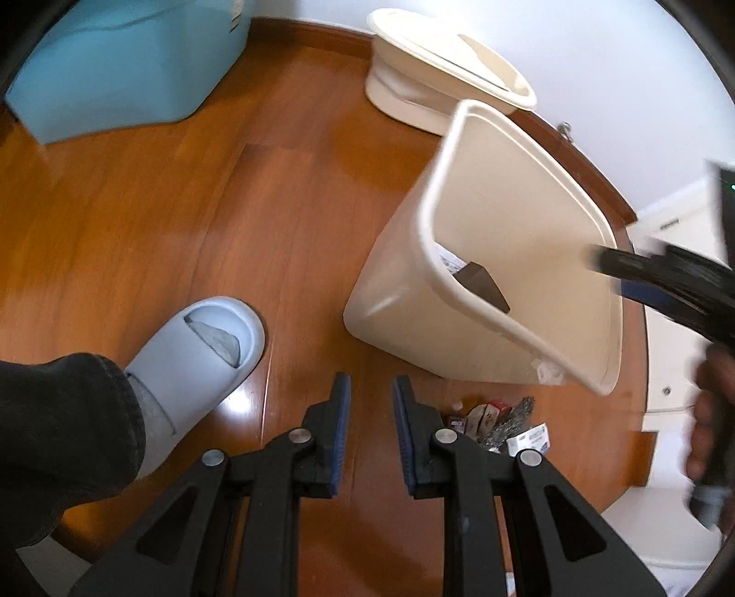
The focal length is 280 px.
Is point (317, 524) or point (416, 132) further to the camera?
point (416, 132)

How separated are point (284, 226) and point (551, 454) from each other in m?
0.713

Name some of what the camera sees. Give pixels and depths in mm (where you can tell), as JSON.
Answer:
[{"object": "teal storage box", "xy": [124, 60]}, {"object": "bin", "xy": [441, 221], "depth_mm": 338}, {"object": "pale blue slipper", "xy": [198, 349], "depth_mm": 288}]

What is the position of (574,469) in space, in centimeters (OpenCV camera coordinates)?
(54.9, 42.5, 50.2)

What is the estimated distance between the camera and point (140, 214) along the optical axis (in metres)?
0.322

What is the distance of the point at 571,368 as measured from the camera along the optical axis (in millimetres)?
157

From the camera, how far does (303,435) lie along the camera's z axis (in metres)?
0.078

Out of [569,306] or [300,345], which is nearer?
[569,306]

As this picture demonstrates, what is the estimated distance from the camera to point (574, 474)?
1.639ft

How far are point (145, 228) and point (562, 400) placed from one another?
2.903 ft

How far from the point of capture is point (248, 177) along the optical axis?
0.391 metres

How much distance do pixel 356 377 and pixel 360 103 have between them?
0.561 meters

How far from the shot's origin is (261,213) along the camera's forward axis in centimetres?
38.7

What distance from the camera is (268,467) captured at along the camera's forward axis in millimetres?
62

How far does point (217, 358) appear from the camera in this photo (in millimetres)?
293

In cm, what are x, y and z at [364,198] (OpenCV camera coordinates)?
(-0.4, -18.7, 44.9)

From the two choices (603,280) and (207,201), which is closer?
(603,280)

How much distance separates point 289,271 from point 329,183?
0.171 metres
